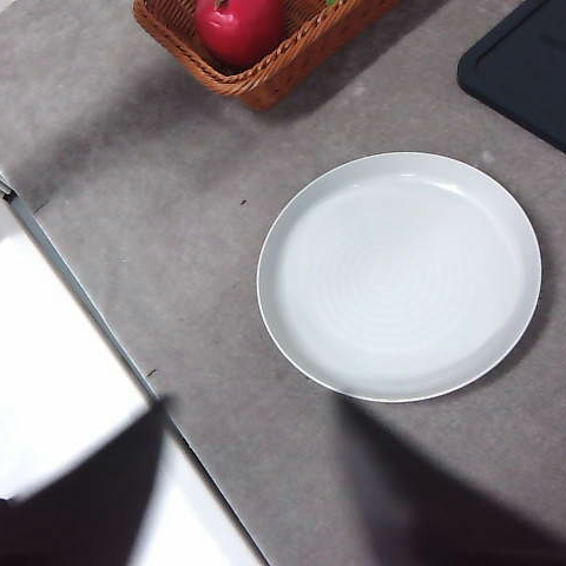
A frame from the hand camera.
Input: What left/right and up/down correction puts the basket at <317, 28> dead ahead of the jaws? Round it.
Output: right: 5cm, up: 10cm
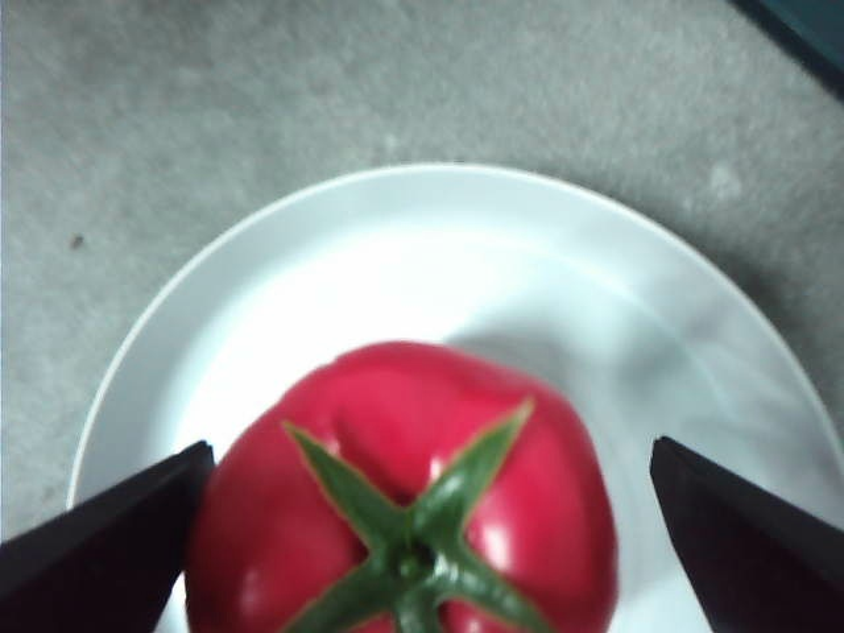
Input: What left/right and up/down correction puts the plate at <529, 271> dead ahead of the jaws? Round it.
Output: right: 2cm, up: 3cm
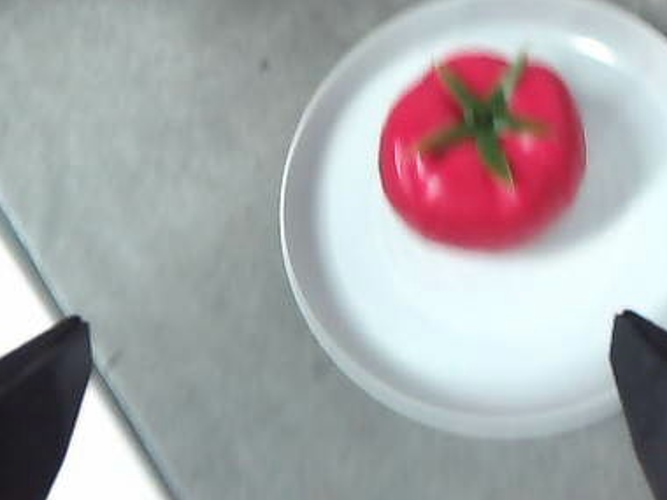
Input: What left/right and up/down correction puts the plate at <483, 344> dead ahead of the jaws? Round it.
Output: right: 5cm, down: 12cm
